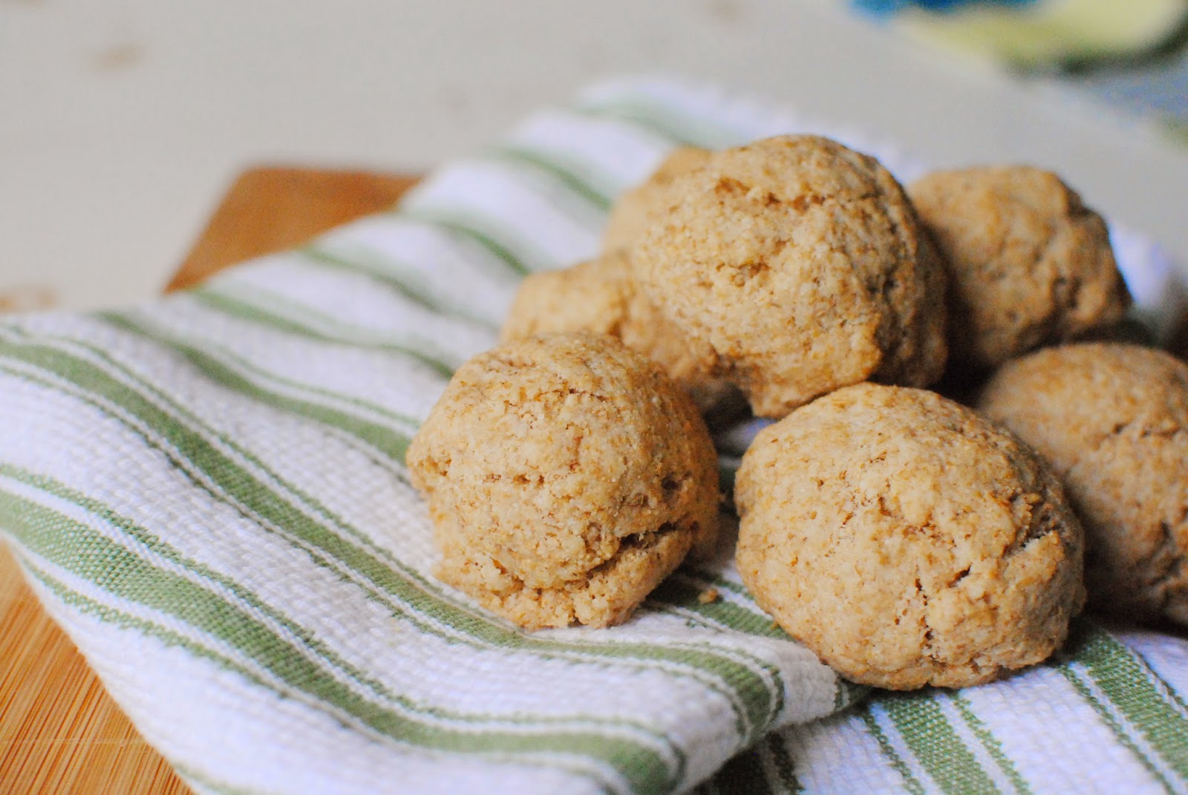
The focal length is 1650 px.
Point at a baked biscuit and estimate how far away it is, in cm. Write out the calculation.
Pixel: (908, 539)
Endpoints: (742, 467), (1076, 612)
Span in the image = sqrt((1076 - 742)^2 + (612 - 467)^2) = 364 px
Actual span: about 5.4 cm
Depth = focal length * actual span / span in the image = 1650 * 5.4 / 364 = 24.5 cm
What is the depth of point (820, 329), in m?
0.258
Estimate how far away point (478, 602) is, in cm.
26.6
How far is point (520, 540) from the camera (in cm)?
25.1
